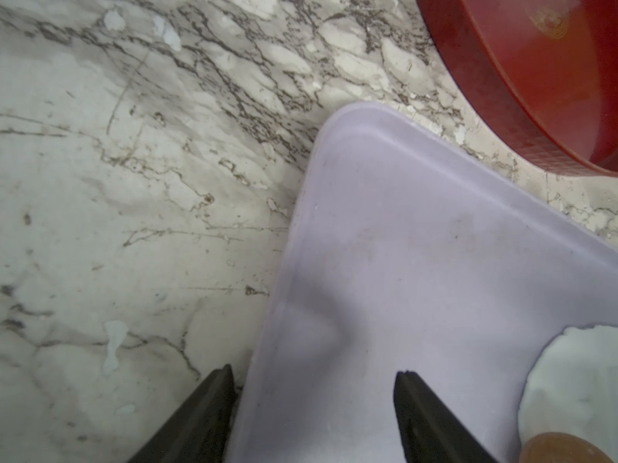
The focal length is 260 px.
### Distance, the flat lilac mat at (419, 240) to the round glossy red tray at (560, 80) (inches)? Number only.
7.9

### How much greater is the camera distance to the flat lilac mat at (419, 240) than to the grey-veined marble bench at (99, 201) (inches)? Number only.
1.7

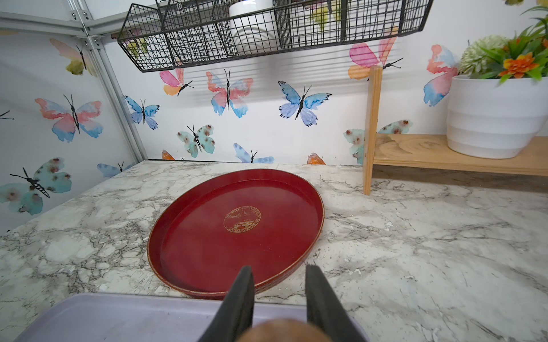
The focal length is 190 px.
### Distance, the red tray at (192, 237) to the point at (443, 264) (inches)? Number only.
14.8

### How much greater is the camera distance to the point at (183, 207) than to the point at (443, 264) (inches)? Number only.
6.1

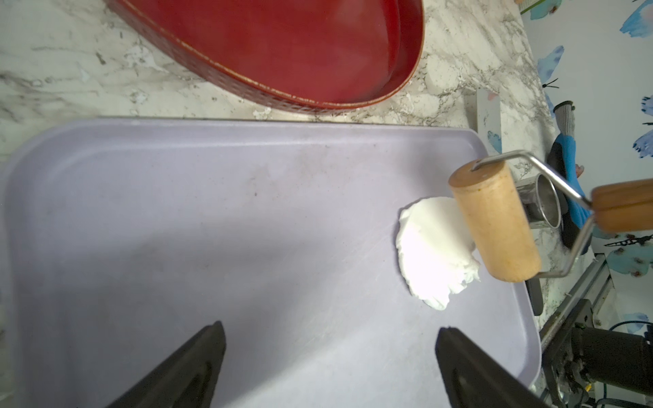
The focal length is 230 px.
### Distance, the point at (564, 126) to the tan wooden roller at (495, 226) (inches)? Number only.
16.1

### How much greater is the camera distance to the point at (564, 126) than to the tan wooden roller at (495, 226) (inches)? Number only.
9.4

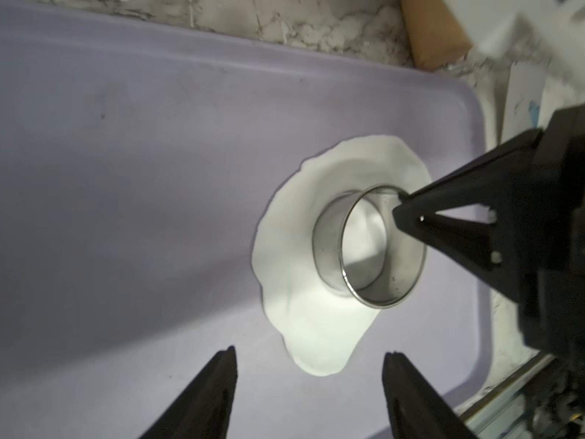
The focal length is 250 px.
### Distance, the point at (455, 416) to the point at (339, 18) (inches)? Number only.
8.5

